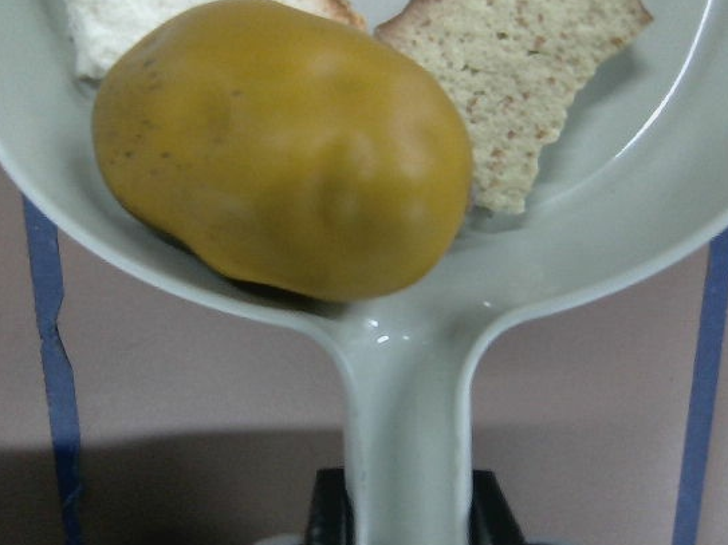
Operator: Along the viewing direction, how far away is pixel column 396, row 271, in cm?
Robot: about 15.0cm
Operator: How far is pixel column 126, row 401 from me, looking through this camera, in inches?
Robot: about 8.9in
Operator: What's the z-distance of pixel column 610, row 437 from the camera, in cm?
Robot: about 24.1cm
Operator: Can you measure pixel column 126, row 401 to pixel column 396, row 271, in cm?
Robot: about 13.0cm
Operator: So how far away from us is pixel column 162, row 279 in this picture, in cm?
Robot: about 15.6cm
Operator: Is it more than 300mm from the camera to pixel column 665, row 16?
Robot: no
